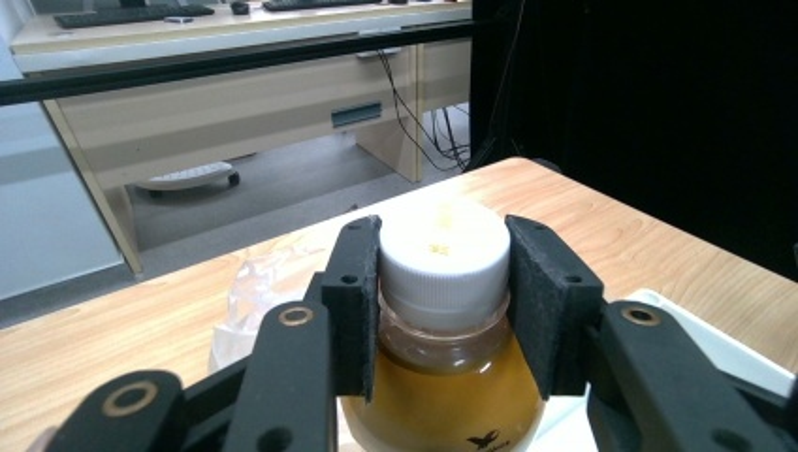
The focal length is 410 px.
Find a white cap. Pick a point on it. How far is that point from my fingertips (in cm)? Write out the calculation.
Where the fingertips would meet: pixel (434, 253), depth ≈ 11.4 cm
White cap: pixel (445, 242), depth ≈ 9.1 cm
Ahead = object depth - fingertip depth = 9.1 - 11.4 = -2.3 cm
Right of the fingertips ≈ 0.0 cm
Down from the fingertips ≈ -0.4 cm
Straight-line distance = √(ahead² + right² + down²) = √((-2.3)² + 0.0² + (-0.4)²) = 2.3 cm
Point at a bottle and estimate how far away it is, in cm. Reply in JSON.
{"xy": [456, 402], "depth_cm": 8.4}
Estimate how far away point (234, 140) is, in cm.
140.0
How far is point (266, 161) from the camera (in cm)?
213.4
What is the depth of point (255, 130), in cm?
142.2
